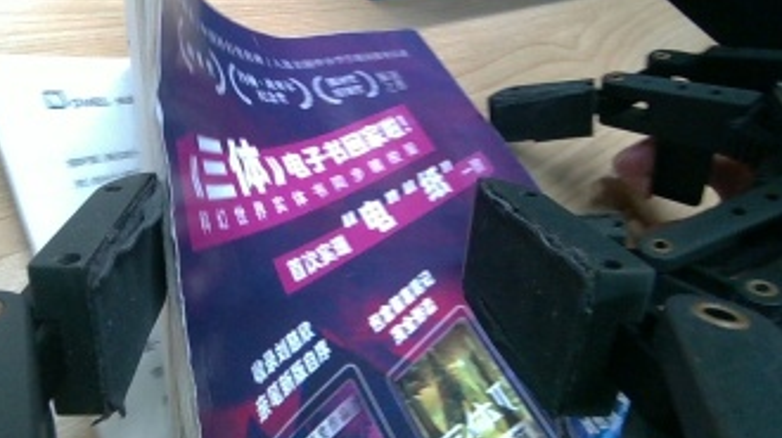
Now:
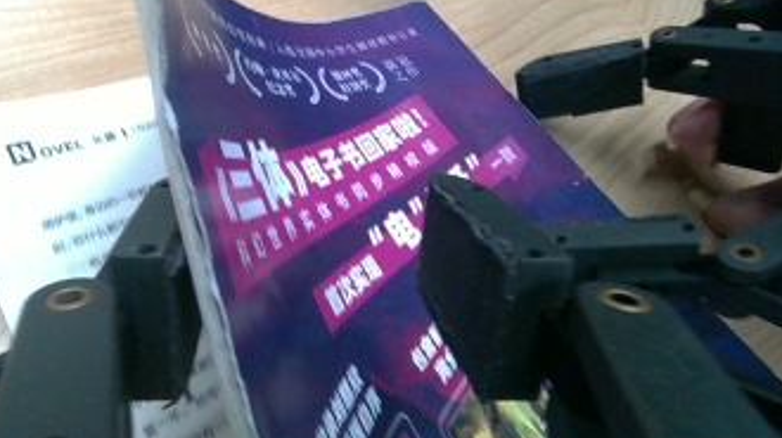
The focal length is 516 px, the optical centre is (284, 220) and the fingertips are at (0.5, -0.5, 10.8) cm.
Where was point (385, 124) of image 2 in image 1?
[372, 125]
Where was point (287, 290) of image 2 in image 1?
[247, 258]
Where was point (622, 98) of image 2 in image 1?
[576, 129]
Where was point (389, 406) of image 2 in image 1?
[339, 356]
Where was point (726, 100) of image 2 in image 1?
[660, 138]
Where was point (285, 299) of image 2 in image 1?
[243, 265]
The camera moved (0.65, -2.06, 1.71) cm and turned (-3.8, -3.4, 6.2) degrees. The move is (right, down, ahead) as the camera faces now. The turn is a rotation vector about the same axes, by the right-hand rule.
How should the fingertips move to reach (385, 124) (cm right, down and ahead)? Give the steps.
Match in image 1: (372, 125)
Lens distortion: small
Without the rotation = (372, 125) rotated by (3.8, 3.4, -6.2) degrees = (392, 77)
Disparity in y = 77 - 124 = -47 px
Pixels from centre = 77 - 220 = -143 px
Depth = (focal length · move down - pixels from centre · move ahead) / disparity = (516 · (-2.06) - (-143) · 1.71) / (-47) = (-1062.96 - (-244.53)) / (-47) = -818.43 / (-47) = 17.4 cm
Right of the camera = (x - centre x) · depth / focal length = (385 - 284) · 17.4 / 516 = 3.4 cm
Down from the camera = (y - centre y) · depth / focal length = (124 - 220) · 17.4 / 516 = -3.2 cm
Offset = (right, down, depth) - fingertips = (3.4, -3.2, 17.4) - (0.5, -0.5, 10.8) = (2.9, -2.7, 6.6) cm
Between the fingers? no
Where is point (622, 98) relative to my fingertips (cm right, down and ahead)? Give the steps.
Match in image 1: (576, 129)
Lens distortion: small
Without the rotation = (576, 129) rotated by (3.8, 3.4, -6.2) degrees = (609, 55)
Disparity in y = 55 - 98 = -43 px
Pixels from centre = 55 - 220 = -165 px
Depth = (focal length · move down - pixels from centre · move ahead) / disparity = (516 · (-2.06) - (-165) · 1.71) / (-43) = (-1062.96 - (-282.15)) / (-43) = -780.81 / (-43) = 18.2 cm
Right of the camera = (x - centre x) · depth / focal length = (622 - 284) · 18.2 / 516 = 11.9 cm
Down from the camera = (y - centre y) · depth / focal length = (98 - 220) · 18.2 / 516 = -4.3 cm
Offset = (right, down, depth) - fingertips = (11.9, -4.3, 18.2) - (0.5, -0.5, 10.8) = (11.4, -3.8, 7.4) cm
Between the fingers? no
